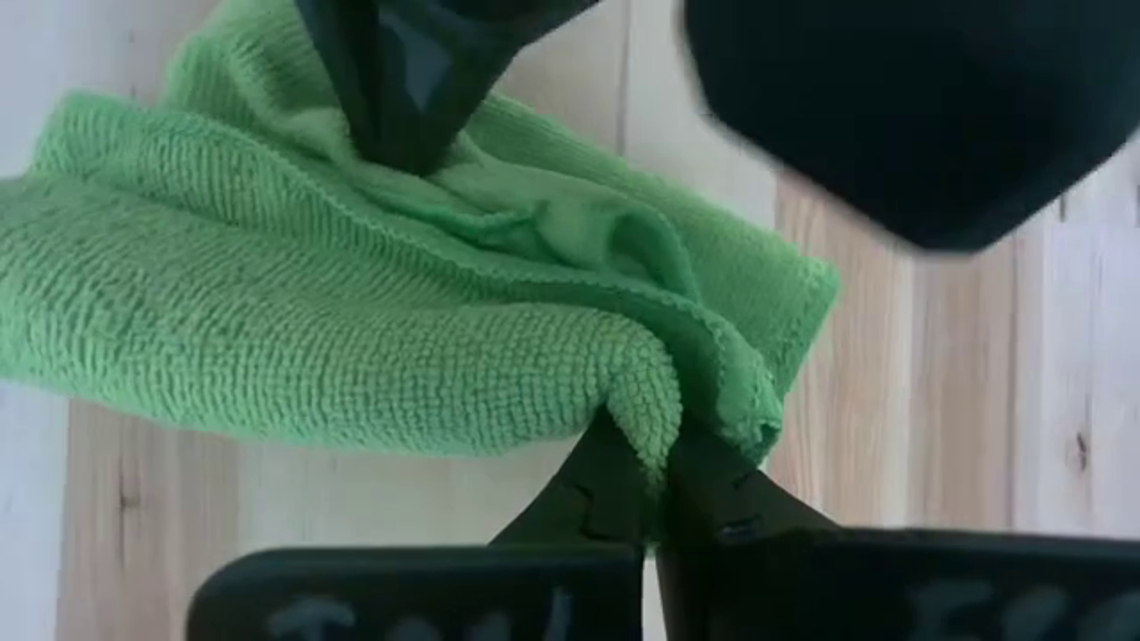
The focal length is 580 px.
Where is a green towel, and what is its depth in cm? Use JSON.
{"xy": [268, 291], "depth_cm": 11.7}
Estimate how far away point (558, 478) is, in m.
0.073
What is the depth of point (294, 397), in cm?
10.8
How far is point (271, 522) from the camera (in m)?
0.145
